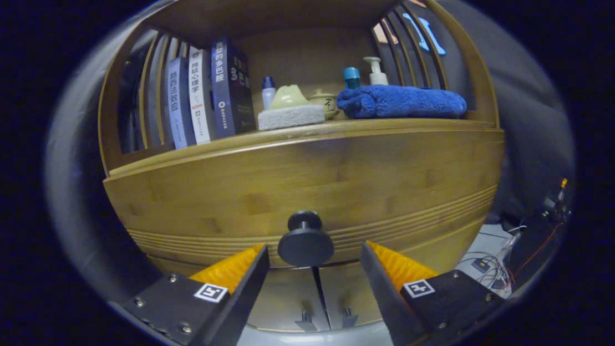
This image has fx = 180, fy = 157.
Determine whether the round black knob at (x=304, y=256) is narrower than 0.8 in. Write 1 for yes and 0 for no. 0
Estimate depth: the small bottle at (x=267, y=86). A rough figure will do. It's about 34 cm away.
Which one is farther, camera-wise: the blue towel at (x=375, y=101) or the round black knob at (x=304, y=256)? The blue towel is more distant.
